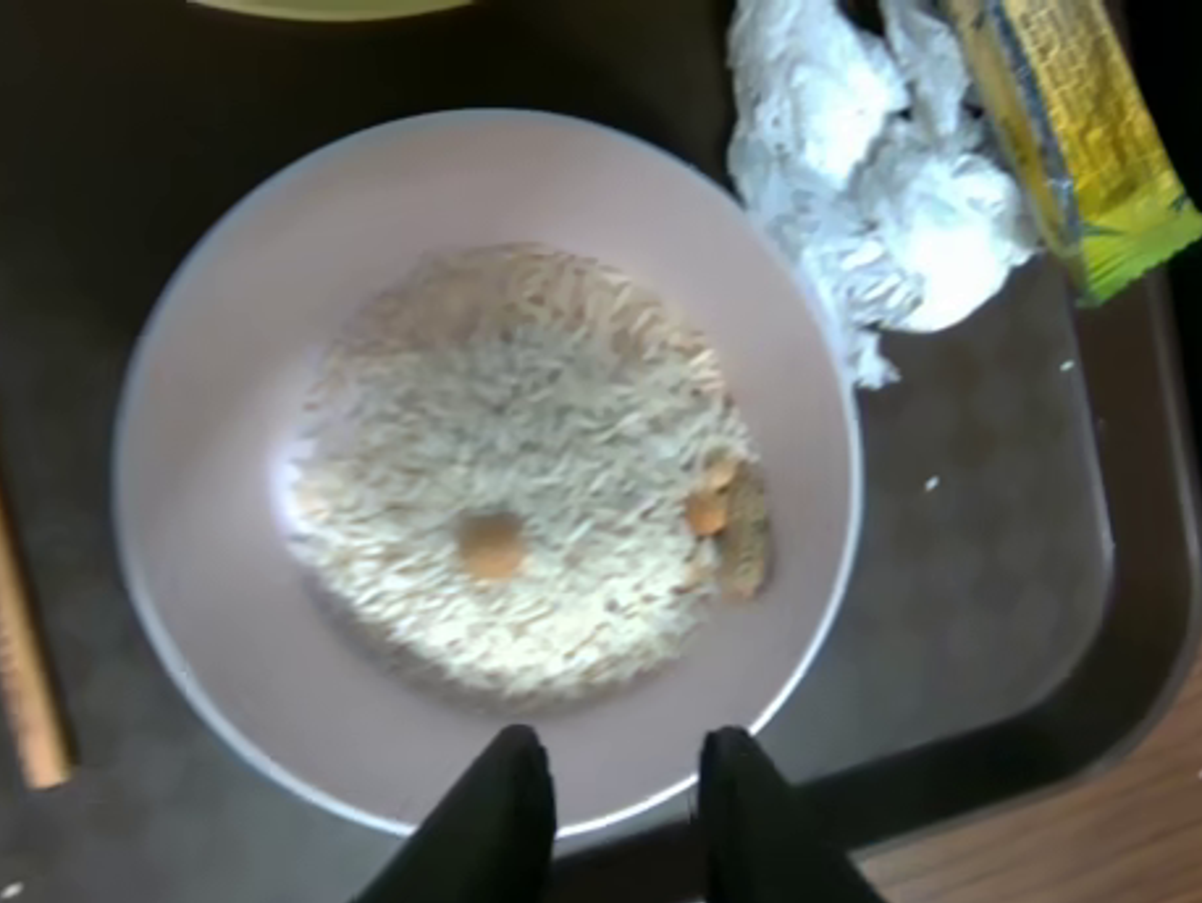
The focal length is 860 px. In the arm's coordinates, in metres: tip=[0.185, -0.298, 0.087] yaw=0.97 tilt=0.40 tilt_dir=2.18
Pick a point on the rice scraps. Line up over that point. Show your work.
Rice scraps: pixel (515, 473)
Where the gripper would land: (552, 613)
Gap right in the image ≈ -0.007 m
Gap up in the image ≈ 0.027 m
Image right, in the arm's axes = (cos(yaw), sin(yaw)) = (cos(0.97), sin(0.97)) = (0.565, 0.825)
Image up, in the arm's axes = (-sin(yaw), cos(yaw)) = (-0.825, 0.565)
Move = gap right × image right + gap up × image up = -0.007 × (0.565, 0.825) + 0.027 × (-0.825, 0.565) = (-0.026, 0.009) m
Goal = tip + move = (0.185, -0.298) + (-0.026, 0.009) = (0.159, -0.289) m
Length of the move = √((-0.026)² + 0.009²) = 0.028 m
Lined up before the move (within 0.02 m)? 0.028 ≥ 0.02, so no
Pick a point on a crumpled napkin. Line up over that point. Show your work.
Crumpled napkin: pixel (870, 158)
Where the gripper would land: (552, 613)
Gap right in the image ≈ 0.060 m
Gap up in the image ≈ 0.089 m
Image right, in the arm's axes = (cos(yaw), sin(yaw)) = (cos(0.97), sin(0.97)) = (0.565, 0.825)
Image up, in the arm's axes = (-sin(yaw), cos(yaw)) = (-0.825, 0.565)
Move = gap right × image right + gap up × image up = 0.060 × (0.565, 0.825) + 0.089 × (-0.825, 0.565) = (-0.040, 0.100) m
Goal = tip + move = (0.185, -0.298) + (-0.040, 0.100) = (0.145, -0.198) m
Length of the move = √((-0.040)² + 0.100²) = 0.108 m
Lined up before the move (within 0.02 m)? 0.108 ≥ 0.02, so no
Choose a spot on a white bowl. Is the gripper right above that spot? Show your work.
White bowl: pixel (198, 395)
Where the gripper would land: (552, 613)
Gap right in the image ≈ -0.060 m
Gap up in the image ≈ 0.041 m
Image right, in the arm's axes = (cos(yaw), sin(yaw)) = (cos(0.97), sin(0.97)) = (0.565, 0.825)
Image up, in the arm's axes = (-sin(yaw), cos(yaw)) = (-0.825, 0.565)
Move = gap right × image right + gap up × image up = -0.060 × (0.565, 0.825) + 0.041 × (-0.825, 0.565) = (-0.068, -0.026) m
Goal = tip + move = (0.185, -0.298) + (-0.068, -0.026) = (0.117, -0.324) m
Length of the move = √((-0.068)² + (-0.026)²) = 0.073 m
Lined up (within 0.02 m)? 0.073 ≥ 0.02, so no
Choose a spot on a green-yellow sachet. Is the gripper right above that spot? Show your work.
Green-yellow sachet: pixel (1069, 132)
Where the gripper would land: (552, 613)
Gap right in the image ≈ 0.088 m
Gap up in the image ≈ 0.089 m
Image right, in the arm's axes = (cos(yaw), sin(yaw)) = (cos(0.97), sin(0.97)) = (0.565, 0.825)
Image up, in the arm's axes = (-sin(yaw), cos(yaw)) = (-0.825, 0.565)
Move = gap right × image right + gap up × image up = 0.088 × (0.565, 0.825) + 0.089 × (-0.825, 0.565) = (-0.024, 0.123) m
Goal = tip + move = (0.185, -0.298) + (-0.024, 0.123) = (0.161, -0.175) m
Length of the move = √((-0.024)² + 0.123²) = 0.125 m
Lined up (within 0.02 m)? 0.125 ≥ 0.02, so no
